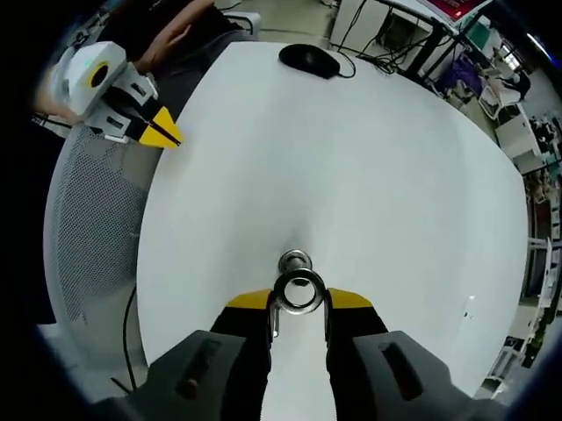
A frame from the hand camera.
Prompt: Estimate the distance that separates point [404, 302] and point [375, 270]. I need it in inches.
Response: 3.0 in

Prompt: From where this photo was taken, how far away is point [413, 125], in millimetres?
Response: 251 mm

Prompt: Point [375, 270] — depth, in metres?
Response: 0.207 m

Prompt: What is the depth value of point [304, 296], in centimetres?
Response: 19.9 cm

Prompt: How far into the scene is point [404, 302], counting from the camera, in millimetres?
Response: 201 mm

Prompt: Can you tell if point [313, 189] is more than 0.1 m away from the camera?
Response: yes

